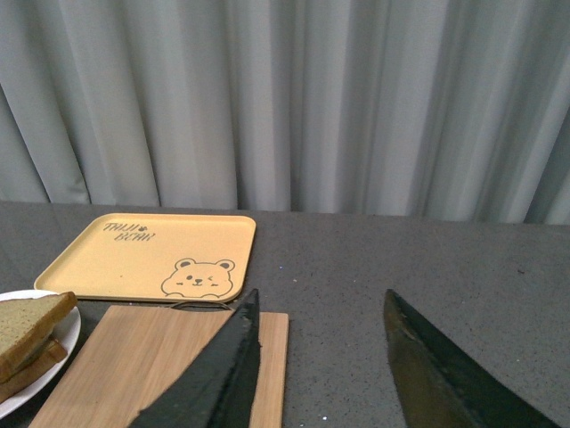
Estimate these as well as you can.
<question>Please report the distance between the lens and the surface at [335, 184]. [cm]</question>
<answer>Measured from the camera, the surface at [335, 184] is 69.0 cm away.</answer>
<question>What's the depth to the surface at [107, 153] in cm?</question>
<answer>The surface at [107, 153] appears at a camera distance of 66.0 cm.</answer>
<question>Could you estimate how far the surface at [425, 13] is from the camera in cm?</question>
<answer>The surface at [425, 13] appears at a camera distance of 53.7 cm.</answer>
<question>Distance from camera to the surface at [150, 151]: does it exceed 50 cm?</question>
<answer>yes</answer>
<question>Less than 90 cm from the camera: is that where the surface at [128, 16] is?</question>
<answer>yes</answer>
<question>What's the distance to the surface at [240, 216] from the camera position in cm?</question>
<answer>Along the camera's viewing axis, the surface at [240, 216] is 68.5 cm out.</answer>
